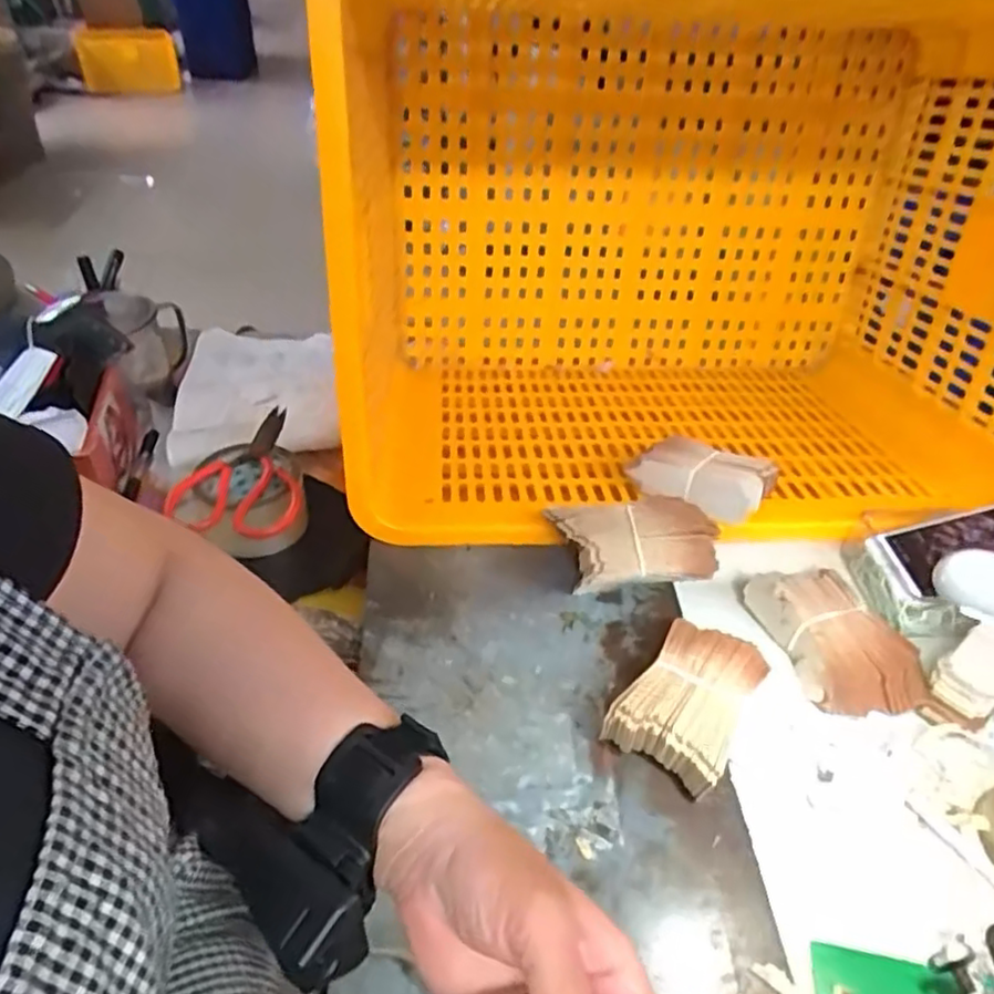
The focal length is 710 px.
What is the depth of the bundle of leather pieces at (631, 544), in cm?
57.9
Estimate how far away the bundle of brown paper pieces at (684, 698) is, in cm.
49.7
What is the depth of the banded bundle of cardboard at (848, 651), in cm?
53.8
